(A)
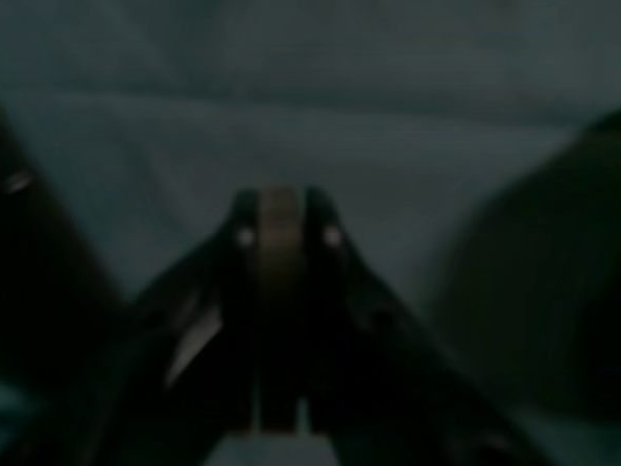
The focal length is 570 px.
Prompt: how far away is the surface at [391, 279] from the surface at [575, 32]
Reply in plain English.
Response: Straight-line distance, the surface at [575, 32] to the surface at [391, 279]: 0.142 metres.

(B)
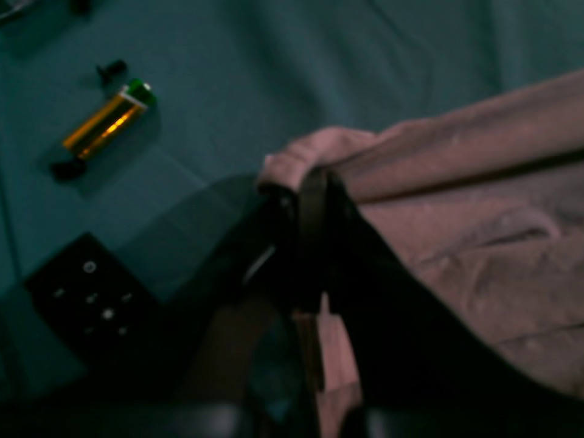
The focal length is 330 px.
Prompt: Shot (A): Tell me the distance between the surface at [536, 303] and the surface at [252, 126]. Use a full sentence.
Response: The actual distance between the surface at [536, 303] and the surface at [252, 126] is close to 0.135 metres.

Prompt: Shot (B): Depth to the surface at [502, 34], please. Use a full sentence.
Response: The surface at [502, 34] has a depth from the camera of 0.191 metres.

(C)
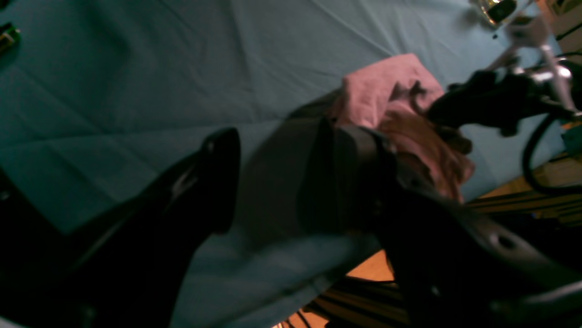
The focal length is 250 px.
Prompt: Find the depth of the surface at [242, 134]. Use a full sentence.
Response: In this image, the depth of the surface at [242, 134] is roughly 0.254 metres.

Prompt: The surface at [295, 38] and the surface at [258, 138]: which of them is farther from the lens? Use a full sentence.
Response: In this photo, of the surface at [295, 38] and the surface at [258, 138], the more distant one is the surface at [295, 38].

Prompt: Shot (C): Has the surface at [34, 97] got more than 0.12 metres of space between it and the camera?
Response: yep

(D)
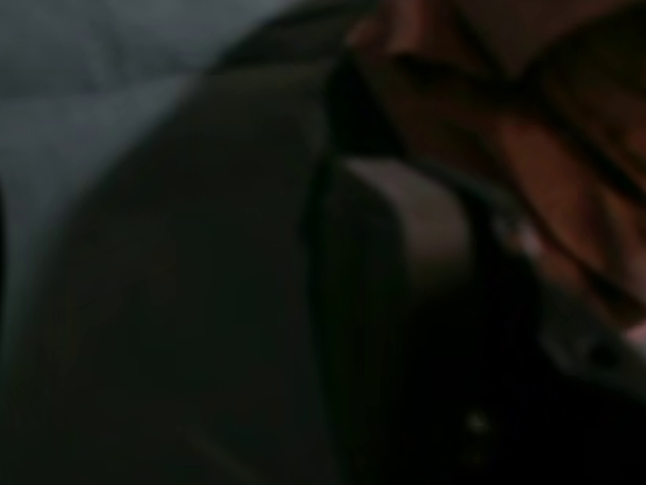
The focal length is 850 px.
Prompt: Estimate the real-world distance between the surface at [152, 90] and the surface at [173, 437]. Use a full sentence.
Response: A straight line from the surface at [152, 90] to the surface at [173, 437] would be 0.108 metres long.

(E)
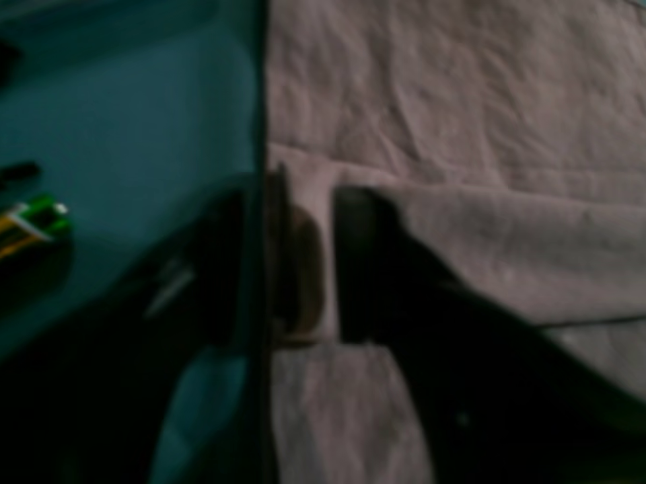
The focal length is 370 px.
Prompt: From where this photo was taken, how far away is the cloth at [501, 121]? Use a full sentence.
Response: The range from the camera to the cloth at [501, 121] is 0.170 metres.

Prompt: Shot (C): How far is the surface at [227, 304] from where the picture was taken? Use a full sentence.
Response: In camera coordinates, the surface at [227, 304] has a depth of 0.207 metres.

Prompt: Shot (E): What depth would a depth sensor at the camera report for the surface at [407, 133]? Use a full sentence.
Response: The camera is separated from the surface at [407, 133] by 0.153 metres.

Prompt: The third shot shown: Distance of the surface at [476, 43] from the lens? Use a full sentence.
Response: The camera is separated from the surface at [476, 43] by 0.512 metres.

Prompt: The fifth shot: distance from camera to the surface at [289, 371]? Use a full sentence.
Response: Relative to the camera, the surface at [289, 371] sits at a depth of 0.128 metres.

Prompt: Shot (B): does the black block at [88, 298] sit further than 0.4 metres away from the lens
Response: nope

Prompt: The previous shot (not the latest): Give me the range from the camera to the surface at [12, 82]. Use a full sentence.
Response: The range from the camera to the surface at [12, 82] is 0.245 metres.

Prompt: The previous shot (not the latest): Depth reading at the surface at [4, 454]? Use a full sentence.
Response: The image puts the surface at [4, 454] at a depth of 0.215 metres.

